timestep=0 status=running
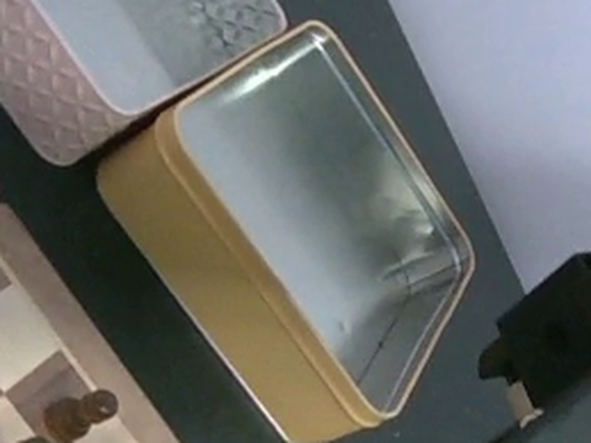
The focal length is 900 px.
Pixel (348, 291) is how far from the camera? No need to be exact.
approx. 22 inches
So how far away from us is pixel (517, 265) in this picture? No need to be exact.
approx. 31 inches
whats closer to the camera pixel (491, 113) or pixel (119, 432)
pixel (119, 432)
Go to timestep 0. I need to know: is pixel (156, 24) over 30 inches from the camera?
no
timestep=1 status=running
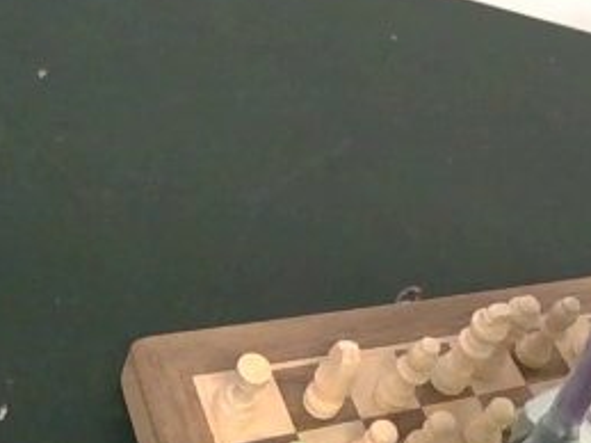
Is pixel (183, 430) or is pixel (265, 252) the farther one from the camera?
pixel (265, 252)
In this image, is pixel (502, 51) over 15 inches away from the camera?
yes
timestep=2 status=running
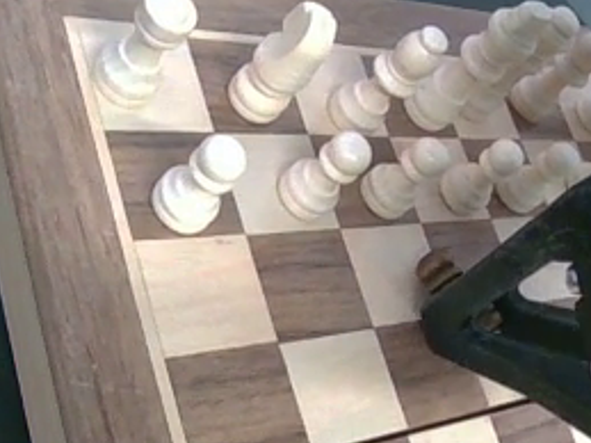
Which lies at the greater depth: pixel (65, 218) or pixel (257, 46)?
pixel (257, 46)
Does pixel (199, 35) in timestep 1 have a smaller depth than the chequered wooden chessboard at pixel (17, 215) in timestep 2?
no
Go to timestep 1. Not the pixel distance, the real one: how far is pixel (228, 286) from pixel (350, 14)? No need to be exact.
approx. 11 inches
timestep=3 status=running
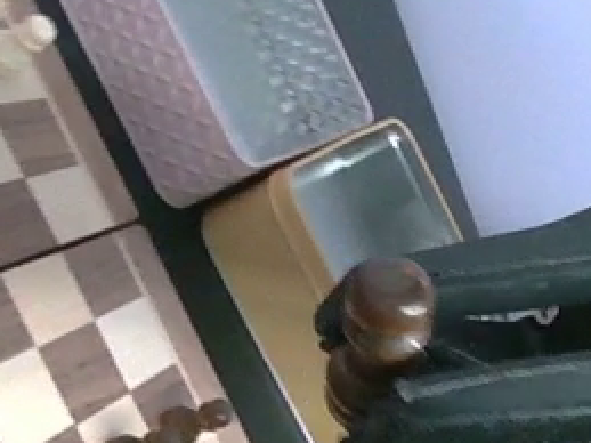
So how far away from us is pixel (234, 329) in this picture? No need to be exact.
approx. 18 inches
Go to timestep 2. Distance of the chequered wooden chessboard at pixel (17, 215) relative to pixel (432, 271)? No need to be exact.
approx. 4 inches
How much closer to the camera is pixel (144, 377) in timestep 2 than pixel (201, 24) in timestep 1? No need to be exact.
14 inches
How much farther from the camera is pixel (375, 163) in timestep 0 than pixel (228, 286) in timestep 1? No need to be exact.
5 inches
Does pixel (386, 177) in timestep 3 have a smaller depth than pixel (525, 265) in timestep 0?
yes
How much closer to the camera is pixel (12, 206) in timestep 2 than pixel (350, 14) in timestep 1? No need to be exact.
17 inches
